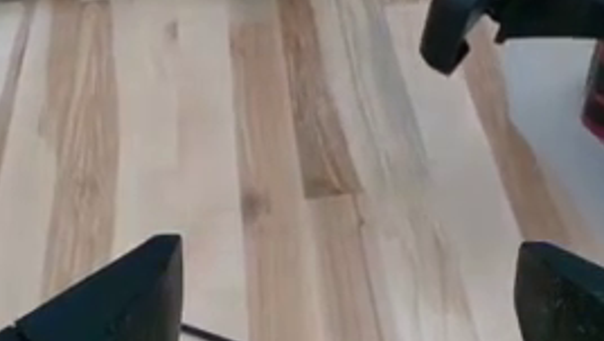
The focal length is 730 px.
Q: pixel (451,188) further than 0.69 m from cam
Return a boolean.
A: False
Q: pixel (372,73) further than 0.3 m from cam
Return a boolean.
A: True
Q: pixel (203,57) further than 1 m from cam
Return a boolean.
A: False
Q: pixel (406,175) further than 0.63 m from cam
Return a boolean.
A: False
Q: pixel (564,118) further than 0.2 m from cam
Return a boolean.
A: True
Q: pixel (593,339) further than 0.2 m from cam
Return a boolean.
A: False
